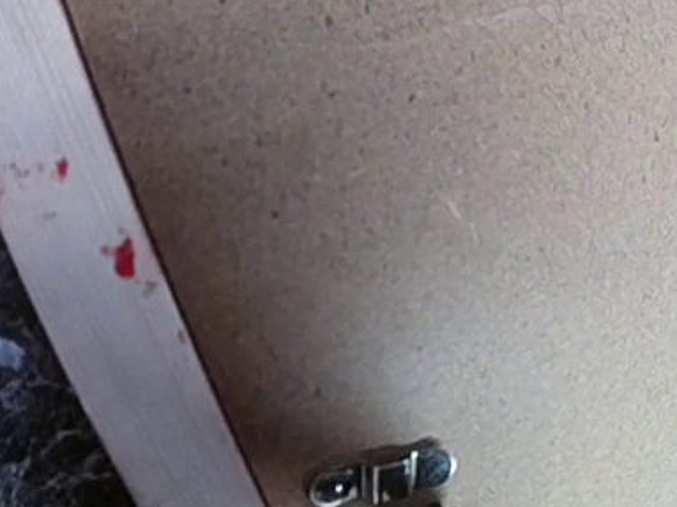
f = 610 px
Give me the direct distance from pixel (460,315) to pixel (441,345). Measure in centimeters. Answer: I'd say 0.5 centimeters.
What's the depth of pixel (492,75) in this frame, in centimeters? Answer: That's 8.5 centimeters.
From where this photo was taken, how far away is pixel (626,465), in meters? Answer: Around 0.112 meters.
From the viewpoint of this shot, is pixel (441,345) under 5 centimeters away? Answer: no
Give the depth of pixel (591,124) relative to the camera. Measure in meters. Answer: 0.092 meters or so.
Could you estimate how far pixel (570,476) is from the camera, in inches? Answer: Depth: 4.2 inches.
